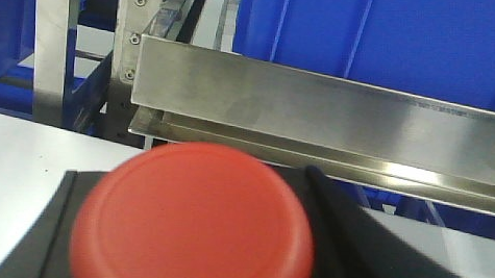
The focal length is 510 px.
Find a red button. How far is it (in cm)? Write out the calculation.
Location: (192, 242)
Endpoints: (71, 238), (312, 238)
Apparent span = 312 - 71 = 241 px
Real span ≈ 3.9 cm
Distance from the camera = focal length * real span / apparent span = 510 * 3.9 / 241 = 8.3 cm
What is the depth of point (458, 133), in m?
0.46
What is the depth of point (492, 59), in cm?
44.0
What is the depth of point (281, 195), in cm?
9.2
